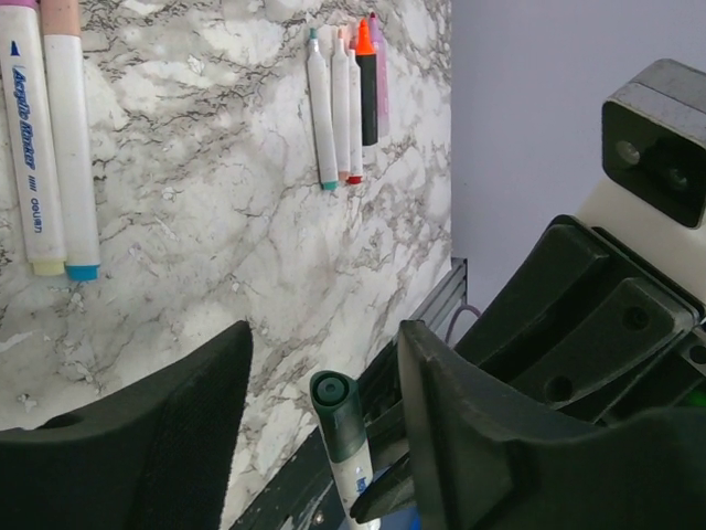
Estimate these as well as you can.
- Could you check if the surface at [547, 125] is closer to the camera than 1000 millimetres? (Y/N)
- Y
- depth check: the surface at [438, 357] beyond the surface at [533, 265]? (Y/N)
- N
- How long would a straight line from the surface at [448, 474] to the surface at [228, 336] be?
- It's about 69 millimetres.
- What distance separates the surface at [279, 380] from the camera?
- 340 millimetres.
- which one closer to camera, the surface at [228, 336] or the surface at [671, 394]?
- the surface at [228, 336]
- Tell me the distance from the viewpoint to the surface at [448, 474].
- The camera is 78 millimetres from the surface at [448, 474].
